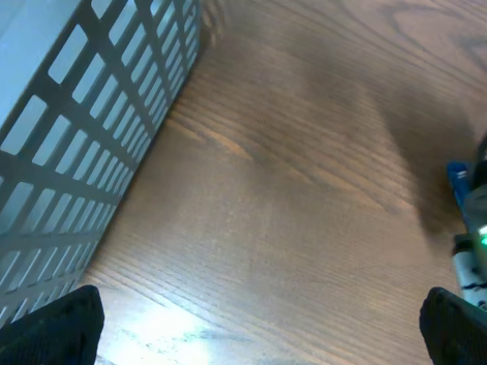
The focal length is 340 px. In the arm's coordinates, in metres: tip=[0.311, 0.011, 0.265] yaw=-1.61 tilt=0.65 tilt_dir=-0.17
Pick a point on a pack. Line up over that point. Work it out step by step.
Pack: at (456, 181)
Spot straight below the gripper: (232, 265)
Gap right in the picture ≈ 0.246 m
Gap up in the picture ≈ 0.093 m
Picture right, in the arm's axes = (cos(yaw), sin(yaw)) = (cos(-1.61), sin(-1.61)) = (-0.039, -0.999)
Picture up, in the arm's axes = (-sin(yaw), cos(yaw)) = (0.999, -0.039)
Move = gap right · picture right + gap up · picture up = 0.246 · (-0.039, -0.999) + 0.093 · (0.999, -0.039) = (0.083, -0.249) m
Target = tip + move = (0.311, 0.011) + (0.083, -0.249) = (0.394, -0.238) m
Length of the move = √(0.083² + (-0.249)²) = 0.262 m
Already lined up (within 0.02 m)? 0.262 ≥ 0.02, so no
